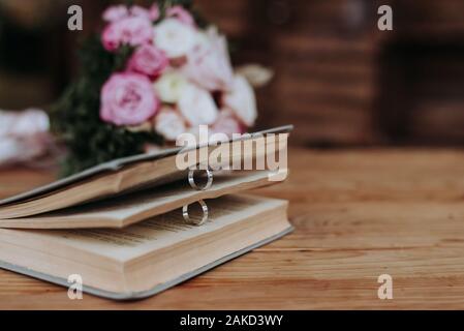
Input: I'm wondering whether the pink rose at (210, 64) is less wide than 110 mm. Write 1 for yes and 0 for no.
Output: 1
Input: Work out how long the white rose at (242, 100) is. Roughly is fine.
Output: 60 mm
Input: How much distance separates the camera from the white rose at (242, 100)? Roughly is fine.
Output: 1044 mm
